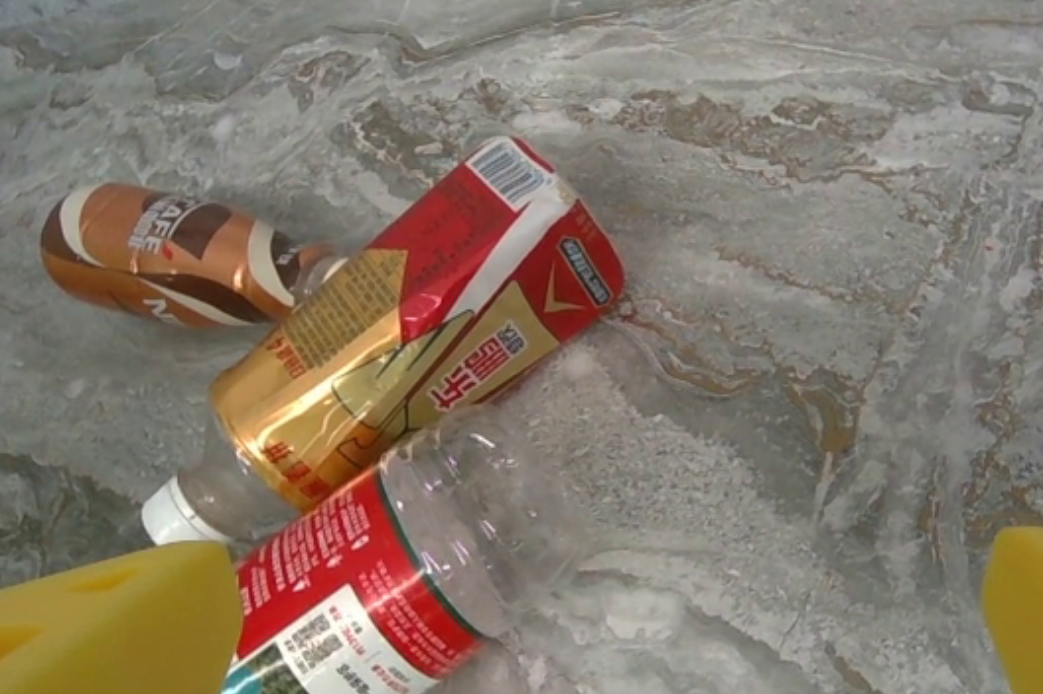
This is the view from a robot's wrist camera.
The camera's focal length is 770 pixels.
Which side of centre, left or right, is the only one the brown bottle at pixel [156, 257] is present in?

left

Pulling the brown bottle at pixel [156, 257] toward the side edge of the photo it's closest to: left or right?

left

